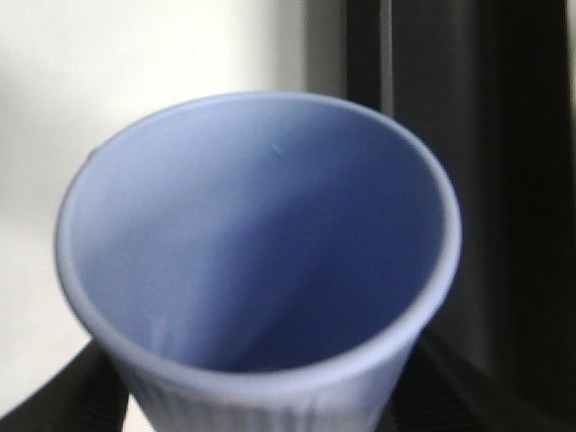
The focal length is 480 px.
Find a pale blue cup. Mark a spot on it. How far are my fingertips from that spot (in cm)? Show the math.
Where the fingertips would meet: at (264, 359), depth ≈ 11.7 cm
Pale blue cup: at (256, 243), depth ≈ 16.4 cm
Ahead = object depth − fingertip depth = 16.4 − 11.7 = 4.7 cm
Right of the fingertips ≈ -0.2 cm
Down from the fingertips ≈ -2.6 cm
Straight-line distance = √(ahead² + right² + down²) = √(4.7² + (-0.2)² + (-2.6)²) = 5.4 cm
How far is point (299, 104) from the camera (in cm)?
13.5
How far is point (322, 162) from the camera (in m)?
0.142
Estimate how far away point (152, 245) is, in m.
0.140
